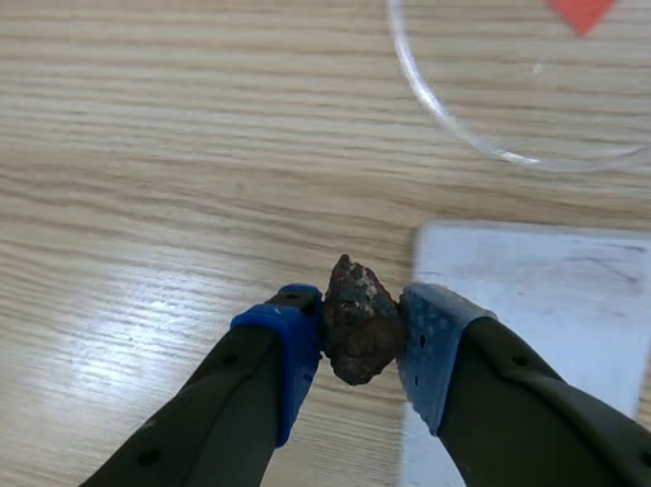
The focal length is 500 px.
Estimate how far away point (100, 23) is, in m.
0.147
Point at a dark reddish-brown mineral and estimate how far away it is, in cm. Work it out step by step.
Position in the image: (366, 335)
Endpoints: (361, 267), (367, 382)
Size in pixels = √((367 - 361)² + (382 - 267)²) = 115 px
Physical size ≈ 3.1 cm
Depth = focal length · physical size / size in pixels = 500 · 3.1 / 115 = 13.5 cm
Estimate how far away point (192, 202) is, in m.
0.159
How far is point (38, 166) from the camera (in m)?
0.171
